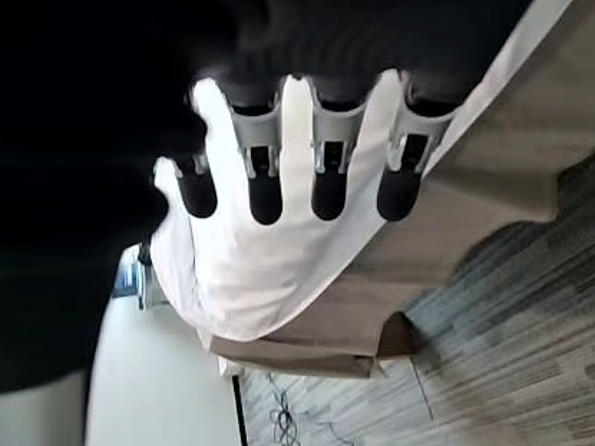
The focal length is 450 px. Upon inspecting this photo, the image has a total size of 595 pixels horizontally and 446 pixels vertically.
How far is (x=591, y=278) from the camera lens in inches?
28.85

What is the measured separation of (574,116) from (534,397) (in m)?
0.60

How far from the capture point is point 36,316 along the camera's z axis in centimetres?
6.2

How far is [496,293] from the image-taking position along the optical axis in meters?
0.90

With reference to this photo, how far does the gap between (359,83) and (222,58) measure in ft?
0.13

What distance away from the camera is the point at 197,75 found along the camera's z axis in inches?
2.72

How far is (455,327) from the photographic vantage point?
3.244 ft

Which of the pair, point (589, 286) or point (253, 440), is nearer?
point (589, 286)

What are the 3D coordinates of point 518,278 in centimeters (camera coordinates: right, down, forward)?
(40.0, 10.5, 85.3)

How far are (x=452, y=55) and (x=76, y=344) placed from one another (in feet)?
0.27

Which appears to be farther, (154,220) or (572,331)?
(572,331)

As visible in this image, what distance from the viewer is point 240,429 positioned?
2.58 meters

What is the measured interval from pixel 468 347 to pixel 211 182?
92.3cm

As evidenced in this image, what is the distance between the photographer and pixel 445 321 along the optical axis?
1.02 meters

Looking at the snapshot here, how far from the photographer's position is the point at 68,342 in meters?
0.07

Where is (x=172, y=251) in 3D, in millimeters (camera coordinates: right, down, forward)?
(-205, 47, 732)

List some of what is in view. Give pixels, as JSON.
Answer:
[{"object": "duvet", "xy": [253, 267]}]

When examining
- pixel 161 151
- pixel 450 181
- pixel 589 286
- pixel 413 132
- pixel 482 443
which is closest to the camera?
pixel 161 151
